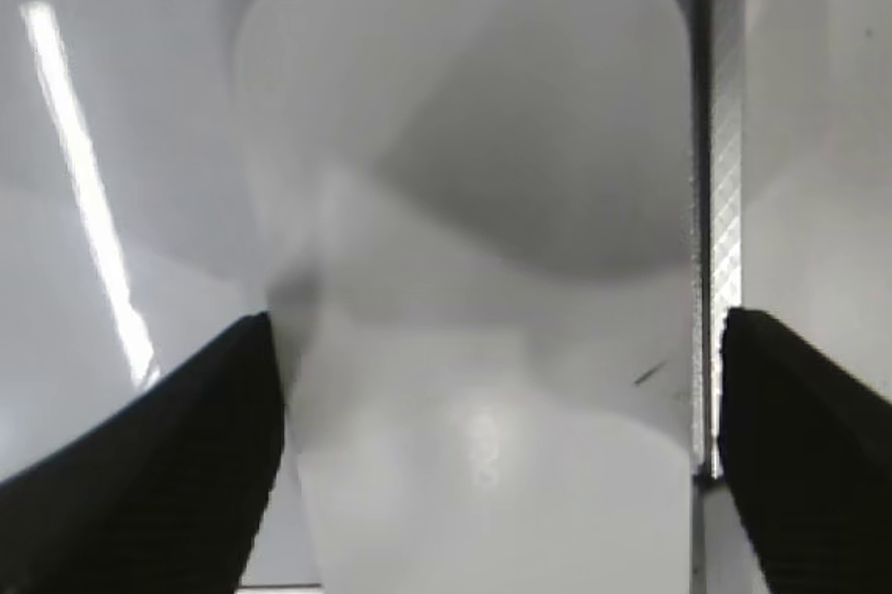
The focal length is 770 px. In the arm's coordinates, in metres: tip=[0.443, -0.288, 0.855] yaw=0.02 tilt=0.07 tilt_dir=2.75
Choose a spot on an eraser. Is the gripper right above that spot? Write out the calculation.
Eraser: pixel (473, 245)
Where the gripper would land: (498, 360)
Error right in the image ≈ -0.004 m
Error up in the image ≈ 0.023 m
Image right, in the arm's axes = (cos(yaw), sin(yaw)) = (cos(0.02), sin(0.02)) = (1.000, 0.020)
Image up, in the arm's axes = (-sin(yaw), cos(yaw)) = (-0.020, 1.000)
Move = error right × image right + error up × image up = -0.004 × (1.000, 0.020) + 0.023 × (-0.020, 1.000) = (-0.004, 0.023) m
Goal = tip + move = (0.443, -0.288) + (-0.004, 0.023) = (0.439, -0.265) m
Distance to move = √((-0.004)² + 0.023²) = 0.023 m
Lined up (within 0.02 m)? 0.023 ≥ 0.02, so no
